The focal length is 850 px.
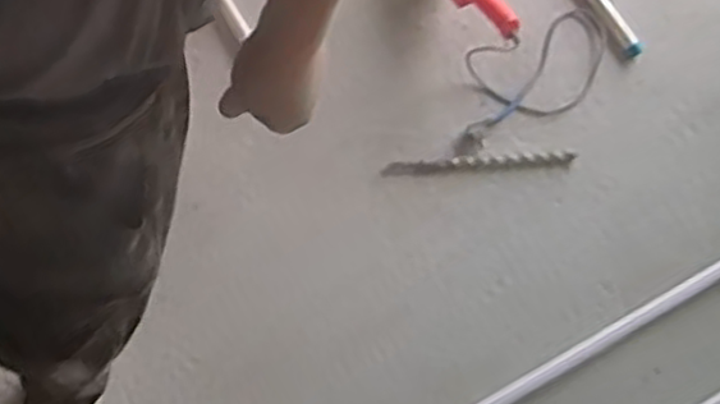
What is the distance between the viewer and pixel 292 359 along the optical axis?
141.5 cm

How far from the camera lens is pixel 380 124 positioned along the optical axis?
4.980 feet

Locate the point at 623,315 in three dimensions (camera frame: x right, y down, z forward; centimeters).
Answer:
(42.6, 18.0, 150.8)

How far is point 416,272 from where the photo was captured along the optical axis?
149.0cm

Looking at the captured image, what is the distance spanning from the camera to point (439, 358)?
4.775 ft

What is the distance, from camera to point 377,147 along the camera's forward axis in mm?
1512

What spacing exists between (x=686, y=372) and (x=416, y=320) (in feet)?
1.480

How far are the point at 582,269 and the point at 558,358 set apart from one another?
157mm

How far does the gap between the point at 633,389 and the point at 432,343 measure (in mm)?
332

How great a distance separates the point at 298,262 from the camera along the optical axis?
4.779 feet

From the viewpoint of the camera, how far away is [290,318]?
4.701 ft

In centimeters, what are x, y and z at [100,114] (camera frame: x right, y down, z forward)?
(-14.2, -4.8, 45.0)

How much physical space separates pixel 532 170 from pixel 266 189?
470 millimetres

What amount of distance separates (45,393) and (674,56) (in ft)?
4.036

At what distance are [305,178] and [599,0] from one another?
65.7cm

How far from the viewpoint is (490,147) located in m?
1.523

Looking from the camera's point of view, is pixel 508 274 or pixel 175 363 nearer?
pixel 175 363

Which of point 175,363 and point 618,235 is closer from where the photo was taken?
point 175,363

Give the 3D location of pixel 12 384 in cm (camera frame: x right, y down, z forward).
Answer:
(-54.5, 28.4, 131.1)

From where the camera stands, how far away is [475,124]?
152.8cm
